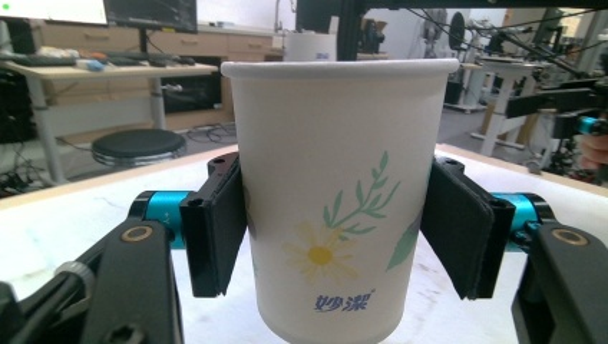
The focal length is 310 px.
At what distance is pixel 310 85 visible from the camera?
0.212 ft

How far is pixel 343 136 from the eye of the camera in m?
0.068

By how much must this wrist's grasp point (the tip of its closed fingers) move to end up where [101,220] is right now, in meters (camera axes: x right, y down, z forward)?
(-0.214, 0.041, 0.198)

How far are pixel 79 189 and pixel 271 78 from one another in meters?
0.397

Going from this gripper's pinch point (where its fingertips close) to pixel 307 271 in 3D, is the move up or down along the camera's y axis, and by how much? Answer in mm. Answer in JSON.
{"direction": "down", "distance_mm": 19}

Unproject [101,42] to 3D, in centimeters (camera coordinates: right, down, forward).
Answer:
(-131.5, -83.9, 199.7)

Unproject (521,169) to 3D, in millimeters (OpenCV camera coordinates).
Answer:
(398, -4, 566)

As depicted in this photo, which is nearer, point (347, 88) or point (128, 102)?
point (347, 88)

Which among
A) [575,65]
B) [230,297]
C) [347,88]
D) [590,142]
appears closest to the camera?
[347,88]

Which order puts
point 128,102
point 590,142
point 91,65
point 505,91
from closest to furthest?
1. point 590,142
2. point 91,65
3. point 128,102
4. point 505,91

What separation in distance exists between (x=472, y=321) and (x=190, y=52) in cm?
271.7

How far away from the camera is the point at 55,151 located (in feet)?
4.855

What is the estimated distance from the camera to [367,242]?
0.081 meters

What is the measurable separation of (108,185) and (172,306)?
39.5 centimetres

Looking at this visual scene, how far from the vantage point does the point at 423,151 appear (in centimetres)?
7.9

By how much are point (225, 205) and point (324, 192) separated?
0.088ft

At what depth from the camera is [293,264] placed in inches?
3.32

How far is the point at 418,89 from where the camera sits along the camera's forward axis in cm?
6.9

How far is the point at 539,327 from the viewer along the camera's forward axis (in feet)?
0.213

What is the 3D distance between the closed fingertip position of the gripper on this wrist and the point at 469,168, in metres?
0.511

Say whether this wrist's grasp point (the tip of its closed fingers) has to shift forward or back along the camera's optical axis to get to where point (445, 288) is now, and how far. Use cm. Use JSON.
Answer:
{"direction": "forward", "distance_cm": 14.8}

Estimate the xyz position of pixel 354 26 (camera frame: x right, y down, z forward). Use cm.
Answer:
(22.4, -64.2, 136.9)

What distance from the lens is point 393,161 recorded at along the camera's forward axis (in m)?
0.073

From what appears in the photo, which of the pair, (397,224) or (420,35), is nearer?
(397,224)

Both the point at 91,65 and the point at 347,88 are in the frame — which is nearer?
the point at 347,88

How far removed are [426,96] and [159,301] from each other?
0.223 ft
